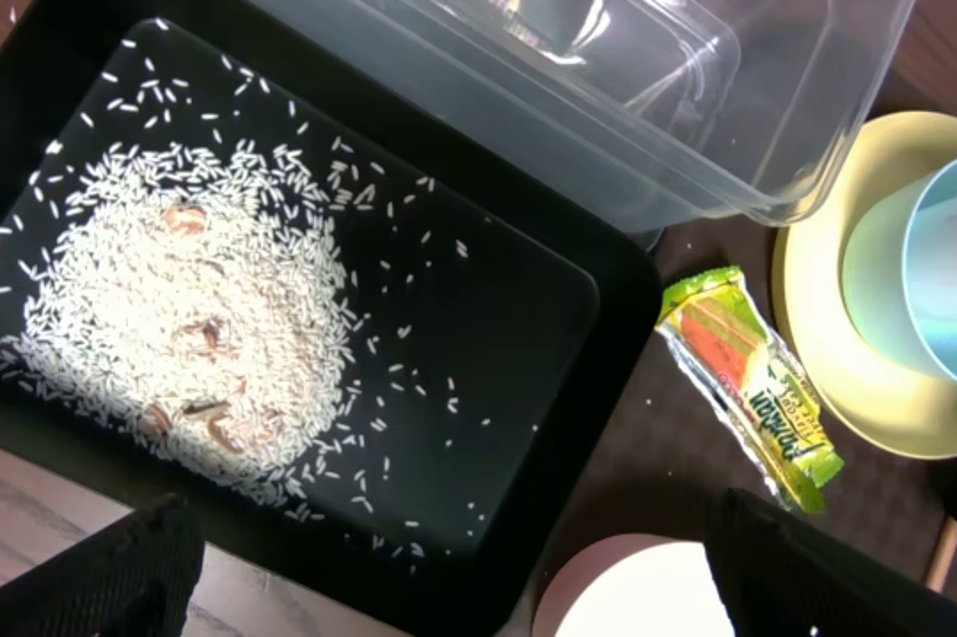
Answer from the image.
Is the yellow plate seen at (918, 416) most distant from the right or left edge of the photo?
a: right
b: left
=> b
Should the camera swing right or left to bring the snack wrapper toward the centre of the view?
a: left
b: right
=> b
